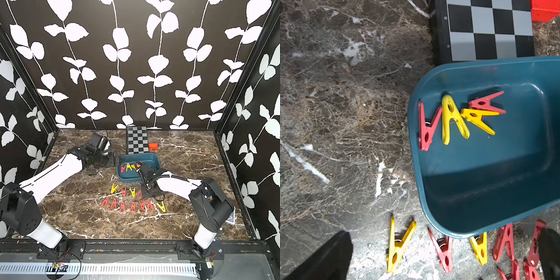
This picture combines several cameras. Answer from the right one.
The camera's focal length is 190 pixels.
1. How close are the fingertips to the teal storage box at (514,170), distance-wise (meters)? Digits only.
0.221
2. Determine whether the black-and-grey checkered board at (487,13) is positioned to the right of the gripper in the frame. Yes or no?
yes
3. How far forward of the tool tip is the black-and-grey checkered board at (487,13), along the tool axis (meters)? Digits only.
0.225
